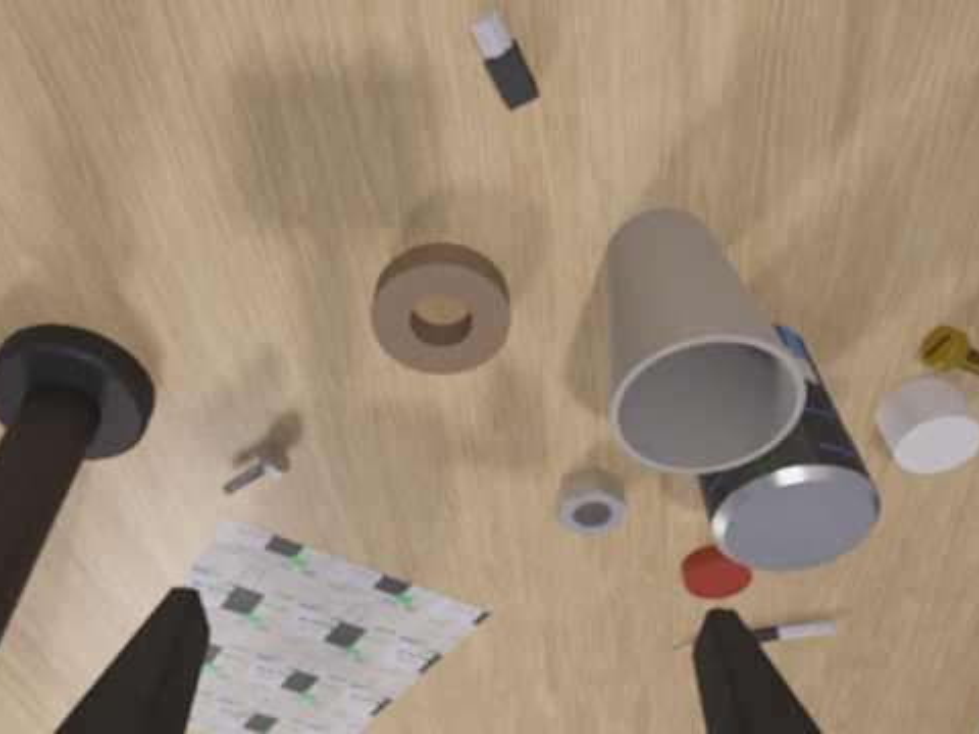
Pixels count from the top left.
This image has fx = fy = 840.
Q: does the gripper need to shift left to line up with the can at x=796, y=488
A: No
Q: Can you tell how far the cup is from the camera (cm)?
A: Approximately 38.4 centimeters
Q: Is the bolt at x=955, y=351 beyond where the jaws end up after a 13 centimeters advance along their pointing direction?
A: Yes
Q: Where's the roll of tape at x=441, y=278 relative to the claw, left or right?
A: Left
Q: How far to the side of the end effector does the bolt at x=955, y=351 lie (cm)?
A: Right 24.8 centimeters
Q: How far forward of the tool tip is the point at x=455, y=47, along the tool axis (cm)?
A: Approximately 27.7 centimeters
